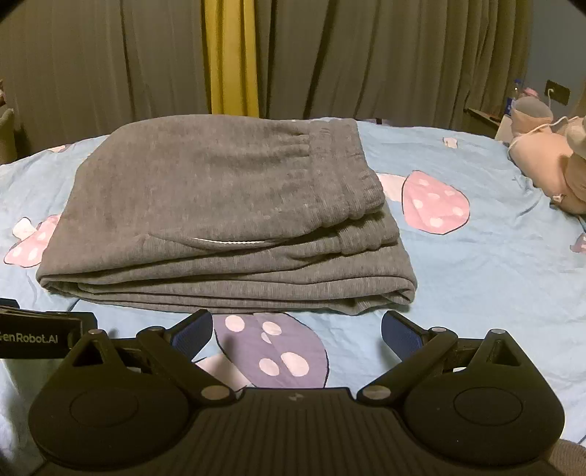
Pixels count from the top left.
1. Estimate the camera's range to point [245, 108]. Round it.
Estimated at 100 centimeters.
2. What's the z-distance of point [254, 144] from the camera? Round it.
Maybe 27 centimeters.
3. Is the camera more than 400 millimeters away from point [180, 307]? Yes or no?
no
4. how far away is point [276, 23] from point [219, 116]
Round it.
92 centimeters or so.
